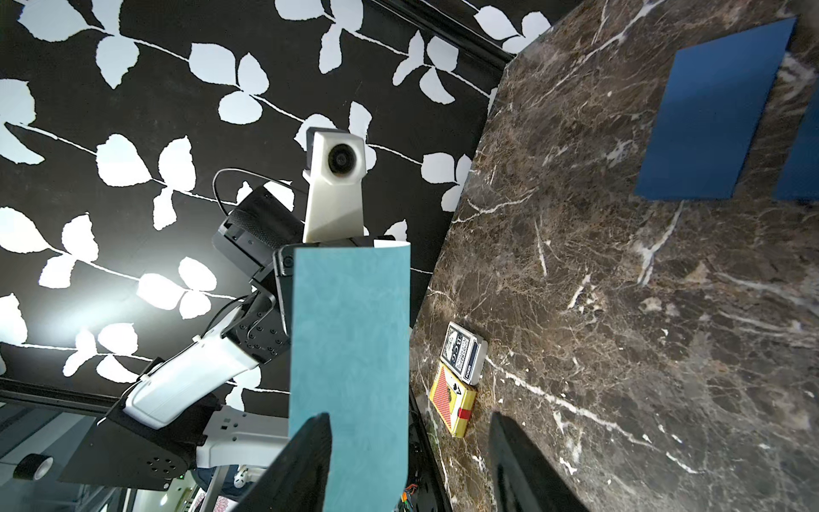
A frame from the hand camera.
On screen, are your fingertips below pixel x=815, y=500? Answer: No.
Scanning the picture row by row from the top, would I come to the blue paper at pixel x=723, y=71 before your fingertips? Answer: Yes.
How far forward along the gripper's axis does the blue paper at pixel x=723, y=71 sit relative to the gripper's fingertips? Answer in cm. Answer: The blue paper at pixel x=723, y=71: 19.7 cm.
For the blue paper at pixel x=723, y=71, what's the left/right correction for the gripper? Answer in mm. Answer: 241 mm right, approximately.
